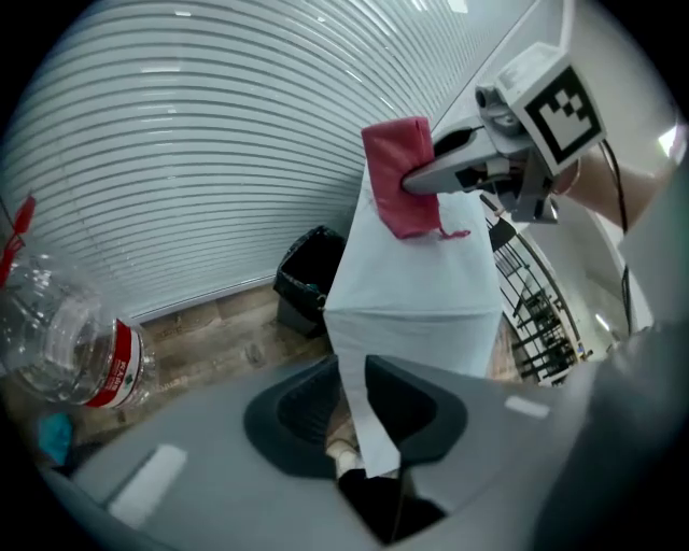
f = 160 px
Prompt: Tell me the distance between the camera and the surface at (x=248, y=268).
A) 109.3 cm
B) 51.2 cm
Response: B) 51.2 cm

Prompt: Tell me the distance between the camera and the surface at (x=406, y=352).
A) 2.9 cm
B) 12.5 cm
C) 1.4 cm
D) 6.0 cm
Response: B) 12.5 cm

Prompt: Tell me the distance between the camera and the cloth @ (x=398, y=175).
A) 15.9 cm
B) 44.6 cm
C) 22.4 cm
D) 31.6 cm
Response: A) 15.9 cm

